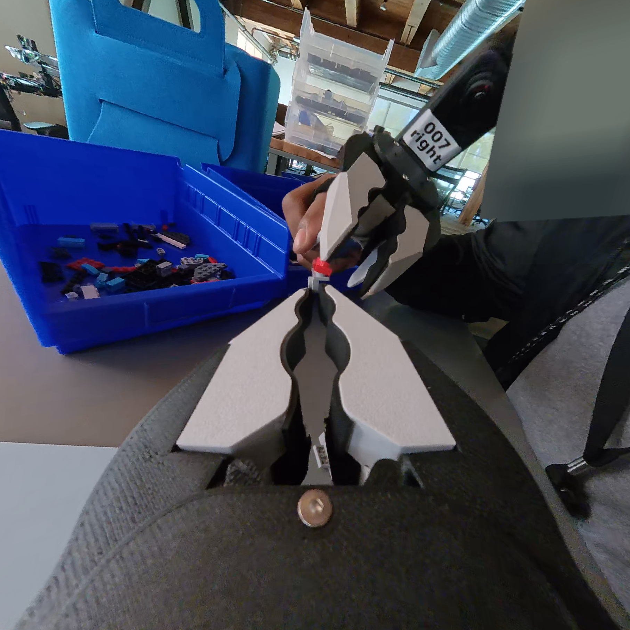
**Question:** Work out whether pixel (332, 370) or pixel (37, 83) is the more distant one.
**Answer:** pixel (37, 83)

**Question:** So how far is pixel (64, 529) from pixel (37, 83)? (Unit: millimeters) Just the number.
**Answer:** 3678

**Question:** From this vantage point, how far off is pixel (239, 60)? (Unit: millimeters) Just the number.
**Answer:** 437

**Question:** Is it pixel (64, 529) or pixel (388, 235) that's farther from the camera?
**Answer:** pixel (388, 235)

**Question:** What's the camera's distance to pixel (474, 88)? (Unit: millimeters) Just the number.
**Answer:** 183

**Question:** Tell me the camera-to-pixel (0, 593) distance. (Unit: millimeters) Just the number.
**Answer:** 113

